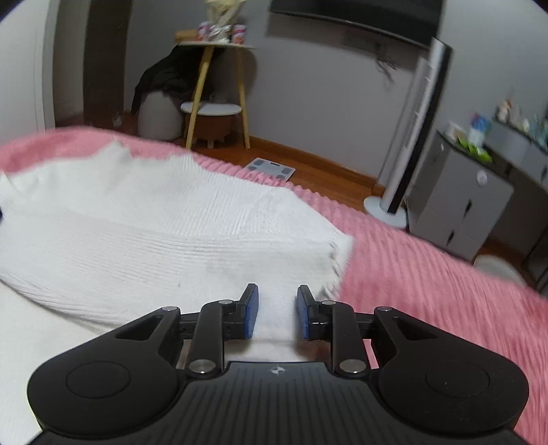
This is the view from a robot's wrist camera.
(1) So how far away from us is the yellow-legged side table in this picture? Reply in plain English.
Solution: The yellow-legged side table sits about 105.4 cm away.
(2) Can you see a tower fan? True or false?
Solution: True
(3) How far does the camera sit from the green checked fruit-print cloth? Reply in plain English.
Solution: I can't answer that: there isn't a green checked fruit-print cloth in the photo.
